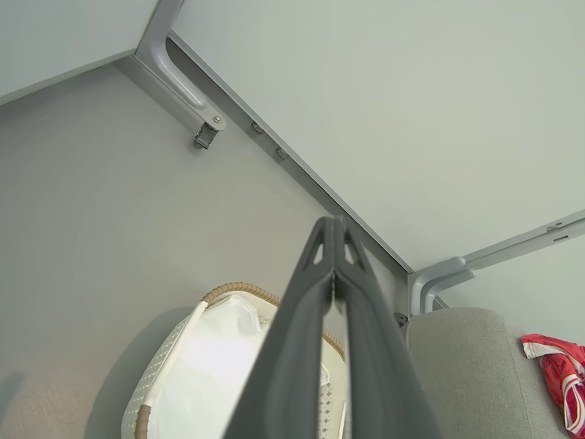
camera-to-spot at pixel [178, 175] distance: 65.2cm
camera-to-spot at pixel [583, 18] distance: 45.4cm
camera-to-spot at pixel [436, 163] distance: 71.0cm
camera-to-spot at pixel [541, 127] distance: 58.2cm
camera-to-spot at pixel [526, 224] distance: 72.6cm
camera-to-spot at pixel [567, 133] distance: 57.1cm
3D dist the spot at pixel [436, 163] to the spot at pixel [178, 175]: 60.3cm
